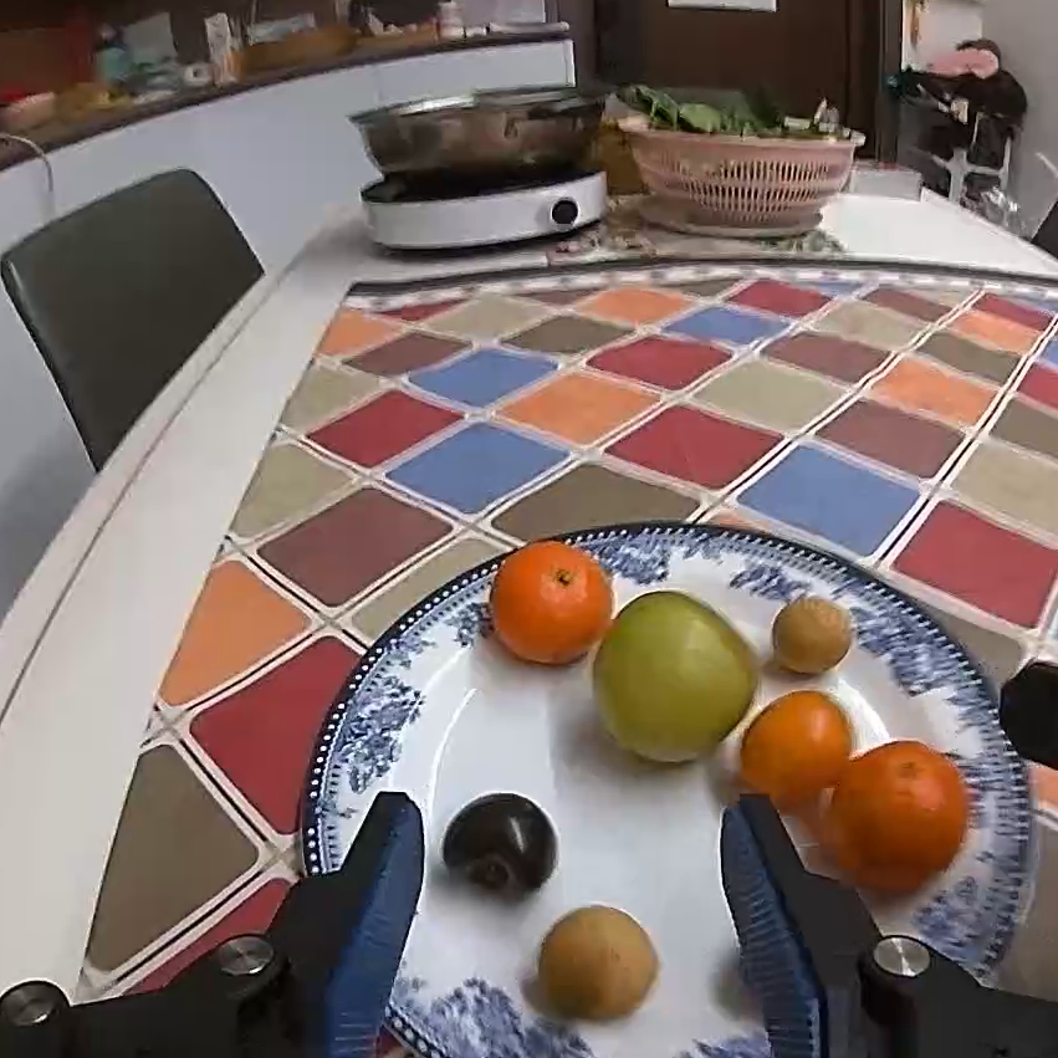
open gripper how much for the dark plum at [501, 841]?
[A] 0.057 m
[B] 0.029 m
[B]
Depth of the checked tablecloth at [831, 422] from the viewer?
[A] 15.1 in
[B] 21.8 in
[A]
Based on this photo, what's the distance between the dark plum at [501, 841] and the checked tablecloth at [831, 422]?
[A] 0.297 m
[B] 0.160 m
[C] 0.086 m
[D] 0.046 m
[A]
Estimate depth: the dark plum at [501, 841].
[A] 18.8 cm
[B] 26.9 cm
[A]
